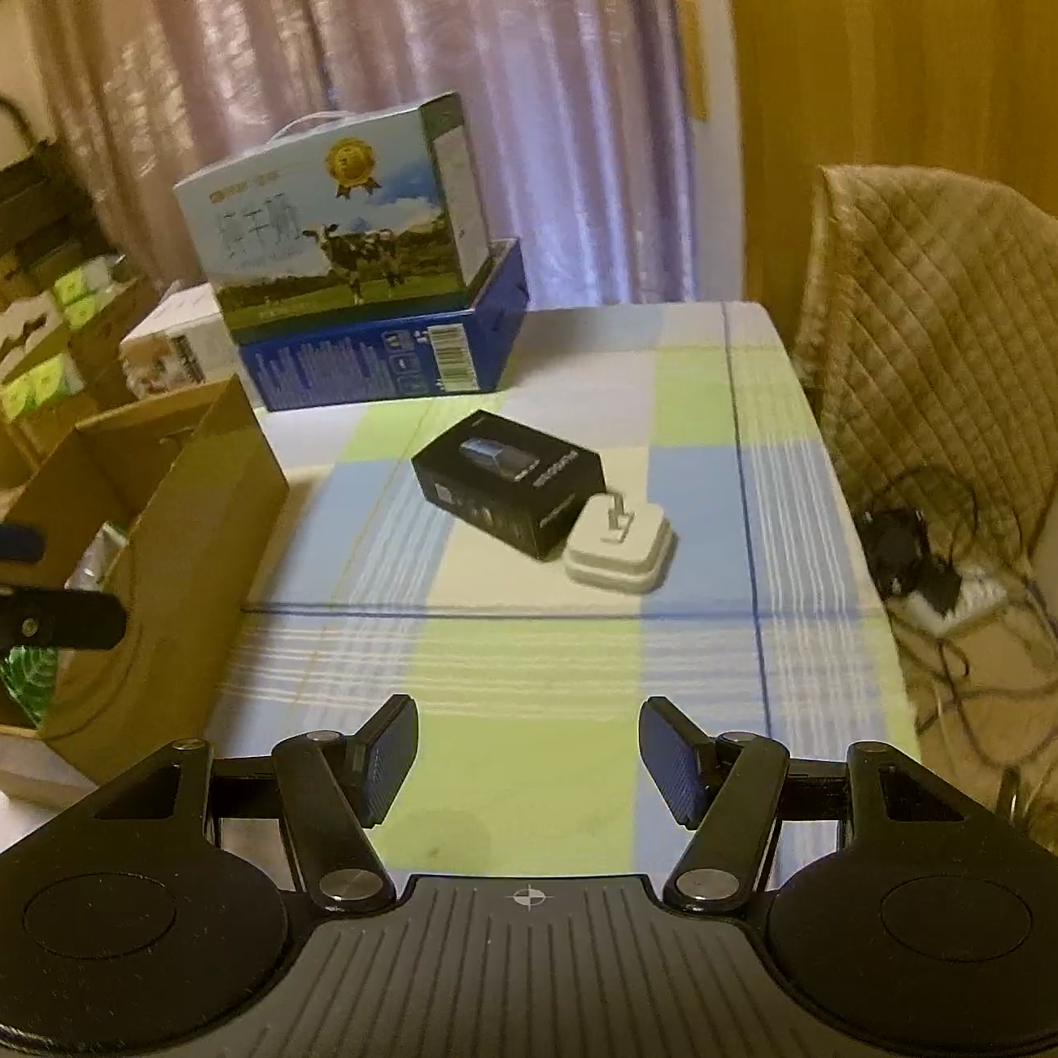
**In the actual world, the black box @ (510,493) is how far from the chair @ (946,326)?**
about 552 millimetres

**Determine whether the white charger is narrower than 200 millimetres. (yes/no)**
yes

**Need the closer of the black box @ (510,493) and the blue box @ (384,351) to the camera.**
the black box

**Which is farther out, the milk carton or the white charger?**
the milk carton

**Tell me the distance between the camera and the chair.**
about 537 millimetres

